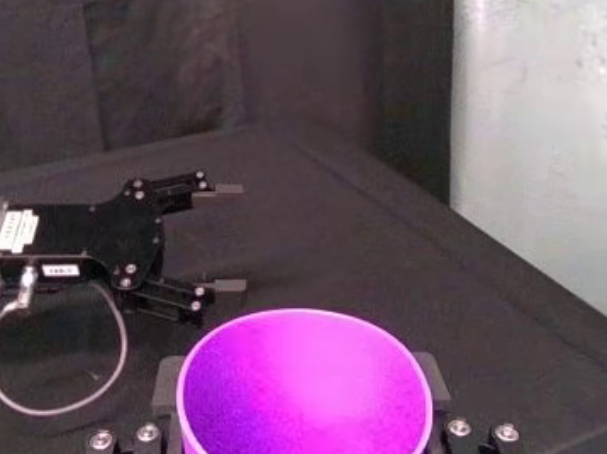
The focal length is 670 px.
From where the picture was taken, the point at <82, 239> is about 39cm away.
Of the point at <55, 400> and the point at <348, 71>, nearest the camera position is the point at <55, 400>.
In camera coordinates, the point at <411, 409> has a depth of 15cm.
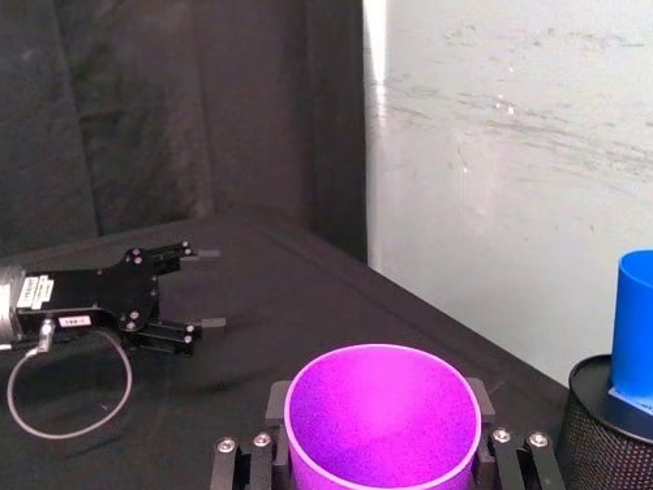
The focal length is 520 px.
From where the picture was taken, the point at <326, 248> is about 76cm away.
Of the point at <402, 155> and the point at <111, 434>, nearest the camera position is the point at <111, 434>.
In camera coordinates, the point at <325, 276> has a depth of 68cm.
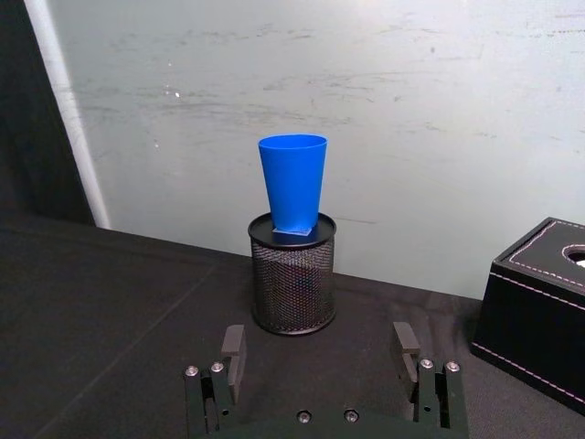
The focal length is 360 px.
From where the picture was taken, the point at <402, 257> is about 69cm away.
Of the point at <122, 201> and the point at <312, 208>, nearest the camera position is the point at <312, 208>.
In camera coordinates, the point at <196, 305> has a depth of 39cm.
